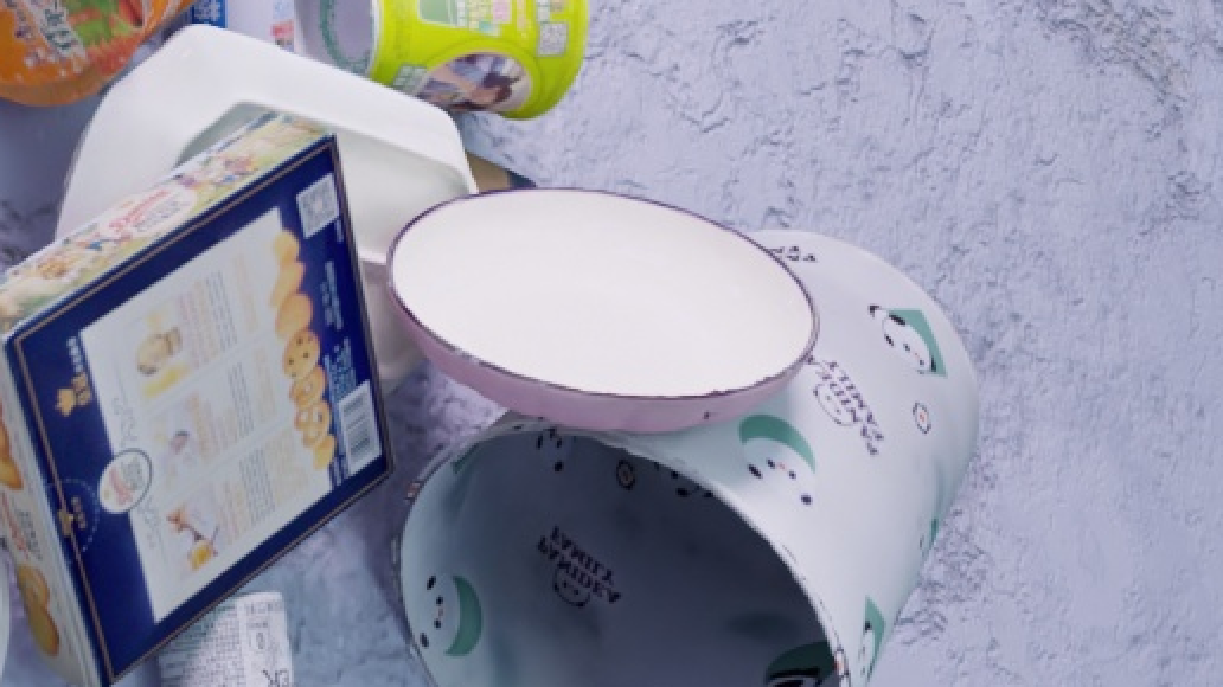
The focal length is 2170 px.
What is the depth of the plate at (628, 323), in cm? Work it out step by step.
Opposite edges: (386, 261), (814, 348)
Physical size ≈ 19.5 cm
Size in the image = √((814 − 386)² + (348 − 261)²) = 437 px
Distance from the camera = focal length × physical size / size in the image = 2170 × 19.5 / 437 = 96.8 cm
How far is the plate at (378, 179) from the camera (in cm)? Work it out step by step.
Opposite edges: (59, 200), (422, 358)
Physical size ≈ 17.9 cm
Size in the image = √((422 − 59)² + (358 − 200)²) = 396 px
Distance from the camera = focal length × physical size / size in the image = 2170 × 17.9 / 396 = 98.1 cm
